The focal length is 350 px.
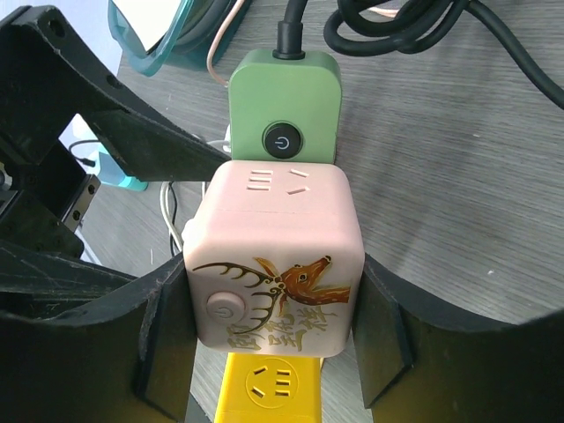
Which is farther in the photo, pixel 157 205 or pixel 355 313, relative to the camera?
pixel 157 205

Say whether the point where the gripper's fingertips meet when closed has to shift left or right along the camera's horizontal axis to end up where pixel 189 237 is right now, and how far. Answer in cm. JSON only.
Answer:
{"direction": "left", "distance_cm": 2.6}

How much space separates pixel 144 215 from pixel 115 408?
51.0 centimetres

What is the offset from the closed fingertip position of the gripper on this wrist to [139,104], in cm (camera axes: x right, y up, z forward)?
(-7.6, 7.6, 3.8)

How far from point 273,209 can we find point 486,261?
0.174 meters

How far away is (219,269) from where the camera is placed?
0.350ft

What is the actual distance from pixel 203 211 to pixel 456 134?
0.657 ft

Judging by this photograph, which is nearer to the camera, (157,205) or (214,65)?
(214,65)

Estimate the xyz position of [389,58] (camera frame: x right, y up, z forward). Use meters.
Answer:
(0.086, 0.124, 0.279)

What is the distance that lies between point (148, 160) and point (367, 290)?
0.157m

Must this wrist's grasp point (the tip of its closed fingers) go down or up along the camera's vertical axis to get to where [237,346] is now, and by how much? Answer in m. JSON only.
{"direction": "down", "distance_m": 0.031}

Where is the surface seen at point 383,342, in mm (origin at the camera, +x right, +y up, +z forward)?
(27, -36, 94)

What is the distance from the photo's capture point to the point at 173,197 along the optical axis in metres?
0.490

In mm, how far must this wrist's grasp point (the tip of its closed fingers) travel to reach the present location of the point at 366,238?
148

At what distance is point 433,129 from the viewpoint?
25.1cm

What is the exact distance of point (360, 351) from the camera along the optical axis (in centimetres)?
11.9

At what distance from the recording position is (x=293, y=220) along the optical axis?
0.109m

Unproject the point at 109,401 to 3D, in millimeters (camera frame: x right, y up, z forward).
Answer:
(-35, -38, 69)

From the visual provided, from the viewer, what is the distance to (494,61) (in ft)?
0.743

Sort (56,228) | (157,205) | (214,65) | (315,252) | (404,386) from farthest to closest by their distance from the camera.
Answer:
(157,205), (214,65), (56,228), (315,252), (404,386)

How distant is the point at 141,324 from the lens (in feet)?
0.258

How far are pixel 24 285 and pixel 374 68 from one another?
10.96 inches

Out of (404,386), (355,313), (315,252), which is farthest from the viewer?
(355,313)

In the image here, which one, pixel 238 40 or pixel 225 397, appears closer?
pixel 225 397

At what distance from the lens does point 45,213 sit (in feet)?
0.563

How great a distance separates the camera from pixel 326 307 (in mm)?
114

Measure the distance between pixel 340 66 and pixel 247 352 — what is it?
270 millimetres
